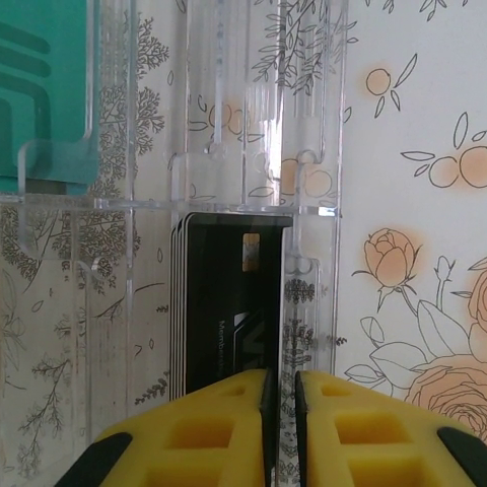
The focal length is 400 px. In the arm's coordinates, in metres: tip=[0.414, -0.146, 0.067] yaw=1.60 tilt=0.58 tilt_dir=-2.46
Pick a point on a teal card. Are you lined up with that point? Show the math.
Teal card: at (19, 91)
Going straight down, the gripper lands at: (334, 340)
Error right in the picture ≈ -0.058 m
Error up in the picture ≈ 0.072 m
Picture right, in the arm's axes = (cos(yaw), sin(yaw)) = (cos(1.60), sin(1.60)) = (-0.029, 1.000)
Picture up, in the arm's axes = (-sin(yaw), cos(yaw)) = (-1.000, -0.029)
Move = error right × picture right + error up × picture up = -0.058 × (-0.029, 1.000) + 0.072 × (-1.000, -0.029) = (-0.070, -0.060) m
Goal = tip + move = (0.414, -0.146) + (-0.070, -0.060) = (0.344, -0.206) m
Length of the move = √((-0.070)² + (-0.060)²) = 0.092 m
Lined up (within 0.02 m)? 0.092 ≥ 0.02, so no
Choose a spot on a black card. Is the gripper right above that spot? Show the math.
Black card: at (227, 304)
Going straight down, the gripper lands at: (334, 340)
Error right in the picture ≈ -0.018 m
Error up in the picture ≈ 0.018 m
Picture right, in the arm's axes = (cos(yaw), sin(yaw)) = (cos(1.60), sin(1.60)) = (-0.029, 1.000)
Picture up, in the arm's axes = (-sin(yaw), cos(yaw)) = (-1.000, -0.029)
Move = error right × picture right + error up × picture up = -0.018 × (-0.029, 1.000) + 0.018 × (-1.000, -0.029) = (-0.017, -0.019) m
Goal = tip + move = (0.414, -0.146) + (-0.017, -0.019) = (0.397, -0.165) m
Length of the move = √((-0.017)² + (-0.019)²) = 0.025 m
Lined up (within 0.02 m)? 0.025 ≥ 0.02, so no
